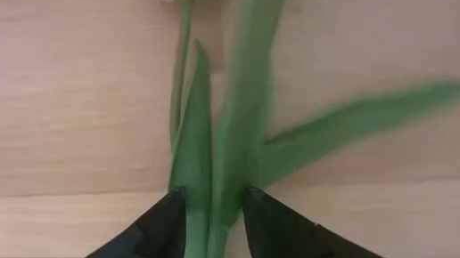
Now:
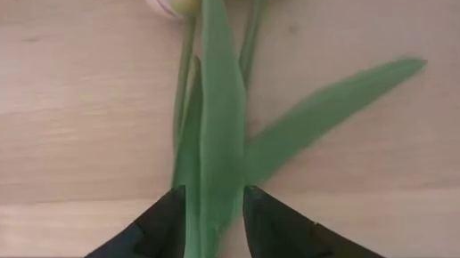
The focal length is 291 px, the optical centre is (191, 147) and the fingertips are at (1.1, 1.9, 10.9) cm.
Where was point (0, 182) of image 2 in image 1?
out of view
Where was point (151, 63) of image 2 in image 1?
[143, 47]
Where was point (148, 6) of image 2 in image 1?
out of view
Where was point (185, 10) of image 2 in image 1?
out of view
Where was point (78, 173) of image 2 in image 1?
[67, 164]
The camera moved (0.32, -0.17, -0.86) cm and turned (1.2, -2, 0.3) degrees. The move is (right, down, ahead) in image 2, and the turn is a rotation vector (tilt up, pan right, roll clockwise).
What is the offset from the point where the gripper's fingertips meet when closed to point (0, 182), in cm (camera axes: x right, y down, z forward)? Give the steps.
In image 1: out of view, so can't triangulate
Depth ≈ 14.7 cm
Right of the camera ≈ -9.8 cm
Down from the camera ≈ 1.8 cm
Offset = (right, down, depth) - fingertips = (-9.8, 1.8, 14.7) - (1.1, 1.9, 10.9) = (-10.9, -0.1, 3.8) cm
Would the fingertips close on that exact spot? no
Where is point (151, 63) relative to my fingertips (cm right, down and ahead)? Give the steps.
In image 1: (143, 47)
Lens distortion: small
Corrected for the turn = (143, 47) rotated by (-1.2, 2, -0.3) degrees = (153, 54)
Disparity in y = 54 - 63 = -9 px, too small to triangulate
Depth ≈ 13.3 cm
Right of the camera = (x - centre x) × depth / focal length = (151 - 191) × 13.3 / 291 = -1.8 cm
Down from the camera = (y - centre y) × depth / focal length = (63 - 147) × 13.3 / 291 = -3.8 cm
Offset = (right, down, depth) - fingertips = (-1.8, -3.8, 13.3) - (1.1, 1.9, 10.9) = (-2.9, -5.7, 2.4) cm
Would the fingertips close on that exact spot? no
